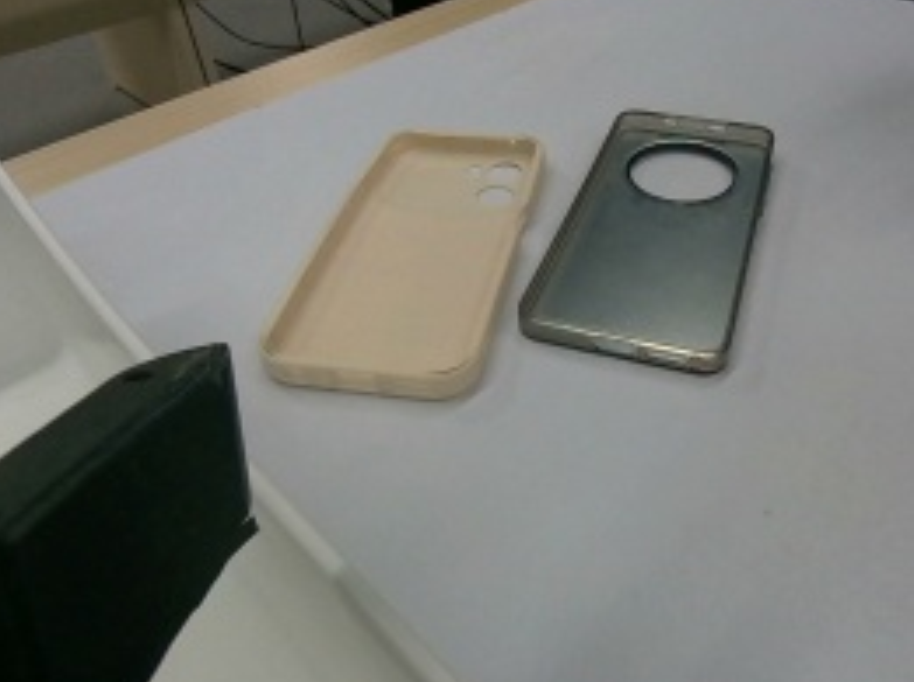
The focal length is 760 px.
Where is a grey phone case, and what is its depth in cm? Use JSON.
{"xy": [632, 292], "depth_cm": 30.6}
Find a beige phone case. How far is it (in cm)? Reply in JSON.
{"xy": [379, 323], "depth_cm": 29.2}
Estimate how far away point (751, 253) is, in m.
0.324
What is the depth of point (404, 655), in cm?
10.2
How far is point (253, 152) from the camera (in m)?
0.396
